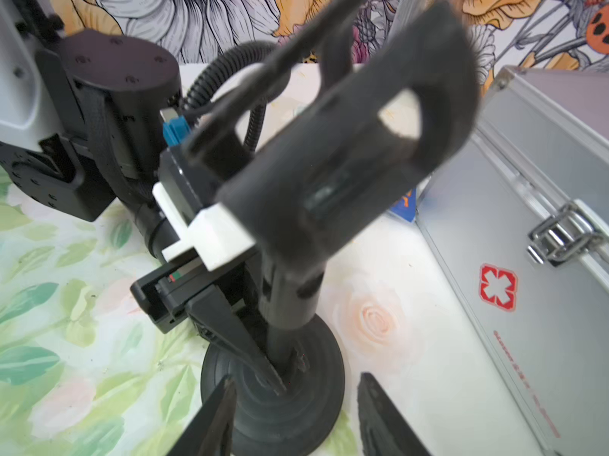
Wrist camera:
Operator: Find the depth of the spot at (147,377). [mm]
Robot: Estimated at 190 mm.
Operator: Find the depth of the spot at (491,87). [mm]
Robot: Estimated at 222 mm.
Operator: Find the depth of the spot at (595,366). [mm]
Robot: Estimated at 165 mm.
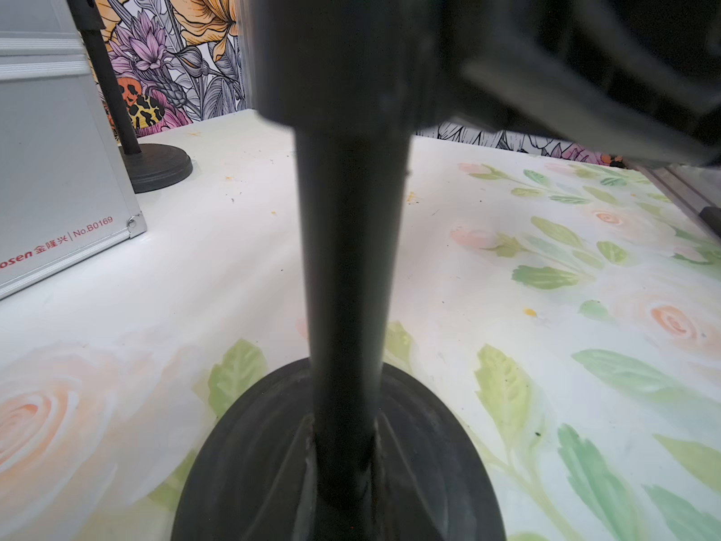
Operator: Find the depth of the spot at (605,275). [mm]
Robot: Estimated at 250 mm.
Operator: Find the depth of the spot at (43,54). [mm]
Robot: Estimated at 161 mm.
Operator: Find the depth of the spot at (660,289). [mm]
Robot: Estimated at 239 mm.
